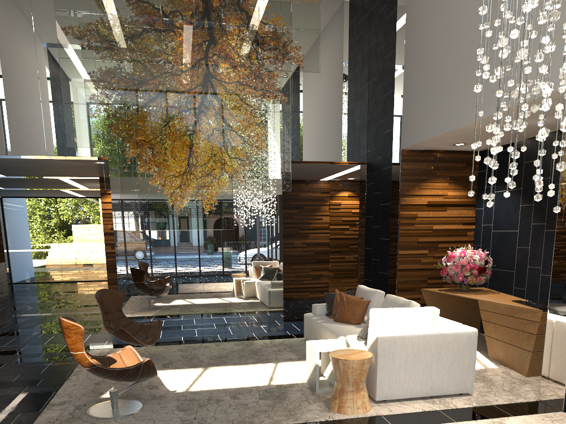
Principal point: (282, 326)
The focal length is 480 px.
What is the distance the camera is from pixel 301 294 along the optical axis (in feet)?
38.2

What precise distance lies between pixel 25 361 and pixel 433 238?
6.09m

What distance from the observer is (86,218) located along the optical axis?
16021mm

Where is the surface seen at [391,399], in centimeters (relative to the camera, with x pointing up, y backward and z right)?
(-71, -461, 105)

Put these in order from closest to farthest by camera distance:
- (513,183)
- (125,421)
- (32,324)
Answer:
(513,183)
(125,421)
(32,324)

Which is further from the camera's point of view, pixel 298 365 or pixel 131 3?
pixel 131 3

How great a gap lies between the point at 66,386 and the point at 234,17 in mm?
5481

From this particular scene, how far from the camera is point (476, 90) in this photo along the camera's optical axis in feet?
8.96

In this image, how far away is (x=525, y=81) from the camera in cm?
303

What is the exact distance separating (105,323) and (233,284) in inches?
114

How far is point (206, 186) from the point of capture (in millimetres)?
7048

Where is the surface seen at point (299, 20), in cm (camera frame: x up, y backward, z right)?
(442, -688, 24)

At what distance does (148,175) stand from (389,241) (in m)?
3.82

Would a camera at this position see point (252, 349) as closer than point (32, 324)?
Yes

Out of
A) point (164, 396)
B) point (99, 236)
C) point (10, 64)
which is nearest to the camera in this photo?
point (164, 396)

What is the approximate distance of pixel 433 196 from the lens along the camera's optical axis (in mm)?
7329

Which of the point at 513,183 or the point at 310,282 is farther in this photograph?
the point at 310,282

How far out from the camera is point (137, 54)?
653 cm

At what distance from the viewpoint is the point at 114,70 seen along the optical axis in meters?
6.51

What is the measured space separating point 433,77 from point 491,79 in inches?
144

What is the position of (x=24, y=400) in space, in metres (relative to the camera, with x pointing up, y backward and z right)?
(-0.74, -4.73, -2.56)

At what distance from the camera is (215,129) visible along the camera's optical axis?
6.92 meters

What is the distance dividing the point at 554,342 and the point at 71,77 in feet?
22.0
